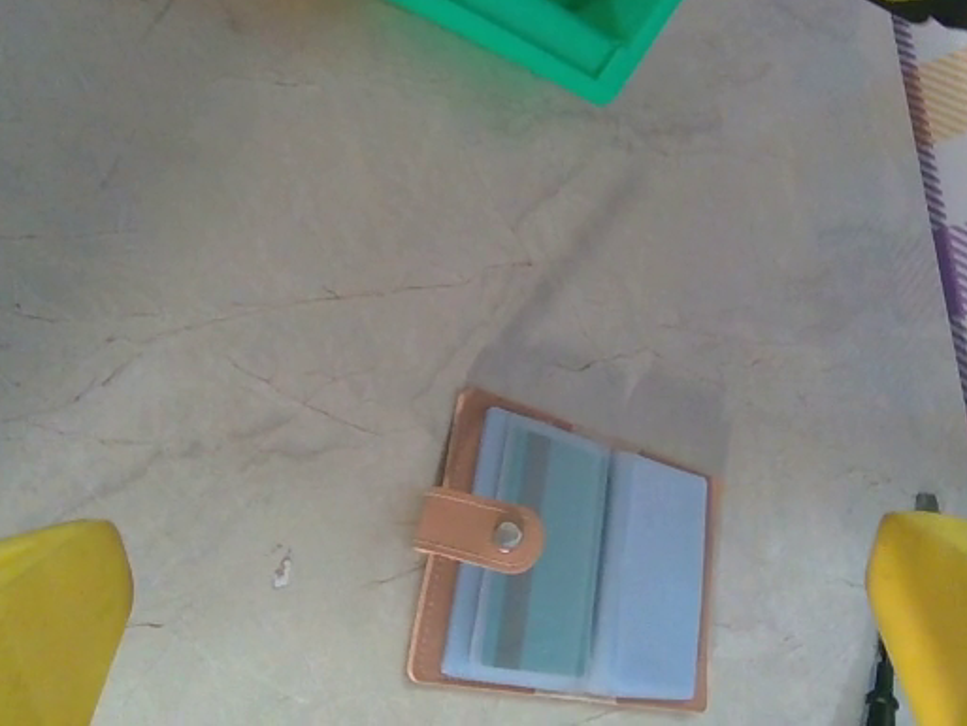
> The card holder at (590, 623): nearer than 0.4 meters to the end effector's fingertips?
yes
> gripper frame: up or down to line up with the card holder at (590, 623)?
down
